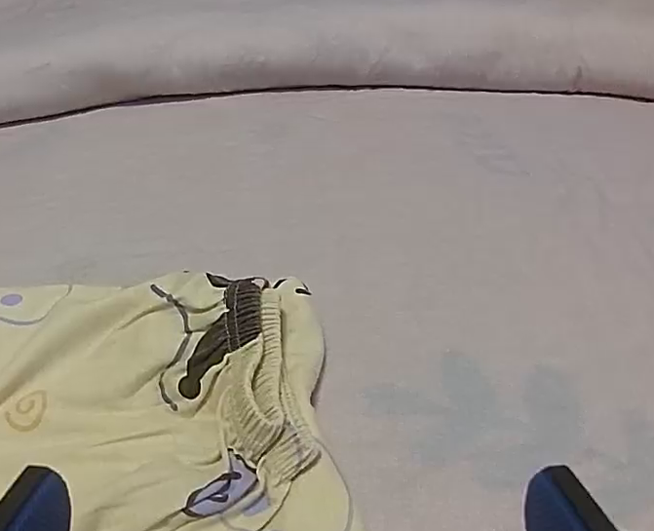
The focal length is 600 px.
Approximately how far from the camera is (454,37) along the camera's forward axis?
2.000ft

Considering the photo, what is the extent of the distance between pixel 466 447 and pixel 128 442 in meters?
0.157

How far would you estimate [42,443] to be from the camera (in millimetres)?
253

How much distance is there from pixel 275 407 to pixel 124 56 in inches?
19.64

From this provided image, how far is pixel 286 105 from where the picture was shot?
59.7 centimetres

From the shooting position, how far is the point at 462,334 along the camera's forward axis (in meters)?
0.326

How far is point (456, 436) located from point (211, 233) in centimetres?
23.0

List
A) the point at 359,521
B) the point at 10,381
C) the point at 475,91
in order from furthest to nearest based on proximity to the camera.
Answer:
the point at 475,91 > the point at 10,381 > the point at 359,521

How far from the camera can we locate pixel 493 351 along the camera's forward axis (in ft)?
1.033

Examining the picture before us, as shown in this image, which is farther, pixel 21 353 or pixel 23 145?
pixel 23 145

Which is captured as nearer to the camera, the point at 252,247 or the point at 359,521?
the point at 359,521

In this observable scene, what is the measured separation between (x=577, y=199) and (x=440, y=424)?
0.839 feet

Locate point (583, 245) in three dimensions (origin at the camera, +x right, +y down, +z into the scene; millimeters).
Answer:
(182, -16, 395)

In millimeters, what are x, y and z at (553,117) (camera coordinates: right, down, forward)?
(234, -156, 573)

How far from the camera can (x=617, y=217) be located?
1.385 ft

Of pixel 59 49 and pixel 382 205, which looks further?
pixel 59 49

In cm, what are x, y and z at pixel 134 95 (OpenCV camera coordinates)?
(-21.3, -19.1, 62.0)

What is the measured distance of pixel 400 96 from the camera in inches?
23.88

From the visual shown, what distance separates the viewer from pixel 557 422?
274mm

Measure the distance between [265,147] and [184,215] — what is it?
0.122 meters

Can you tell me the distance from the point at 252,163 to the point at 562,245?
10.24 inches

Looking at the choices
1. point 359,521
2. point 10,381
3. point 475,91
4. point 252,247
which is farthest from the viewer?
point 475,91

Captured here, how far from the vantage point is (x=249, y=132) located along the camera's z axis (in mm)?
552
